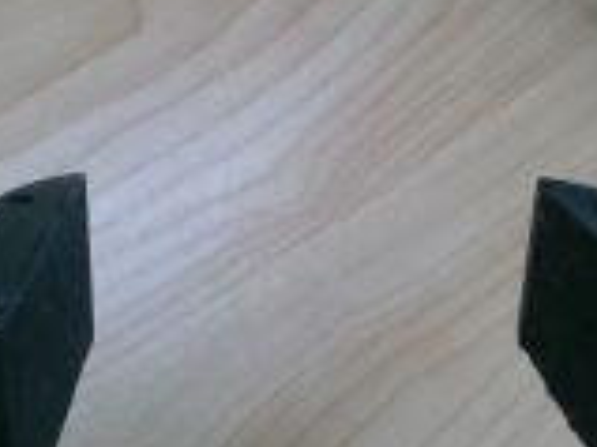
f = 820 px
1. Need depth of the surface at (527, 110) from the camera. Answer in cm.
About 23.2cm from the camera.
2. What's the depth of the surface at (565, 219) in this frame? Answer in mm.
About 94mm from the camera.
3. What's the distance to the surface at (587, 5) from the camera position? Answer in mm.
268mm, roughly.
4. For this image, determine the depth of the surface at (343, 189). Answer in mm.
Somewhere near 198mm.
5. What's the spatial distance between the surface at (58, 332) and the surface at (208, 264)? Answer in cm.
They're about 9.2cm apart.
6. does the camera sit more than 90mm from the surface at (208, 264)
yes
